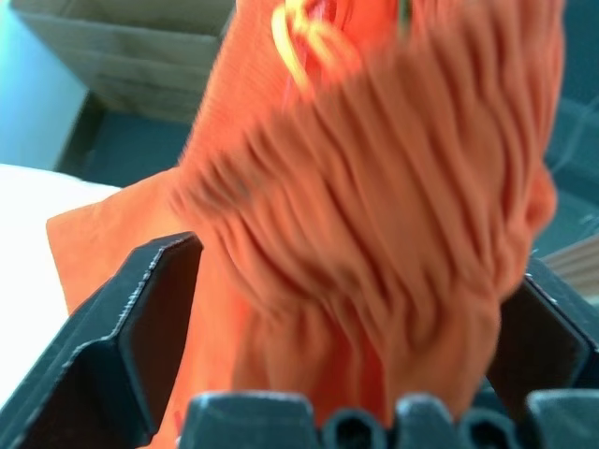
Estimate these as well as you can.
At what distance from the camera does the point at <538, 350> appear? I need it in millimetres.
about 67 millimetres
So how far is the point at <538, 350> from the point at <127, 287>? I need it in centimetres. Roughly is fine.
about 8 centimetres
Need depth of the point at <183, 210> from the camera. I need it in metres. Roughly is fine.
about 0.08 metres
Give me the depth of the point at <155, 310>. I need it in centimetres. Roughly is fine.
about 7 centimetres
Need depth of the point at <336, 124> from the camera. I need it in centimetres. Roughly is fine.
about 6 centimetres
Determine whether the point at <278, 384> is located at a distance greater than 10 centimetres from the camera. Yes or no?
no
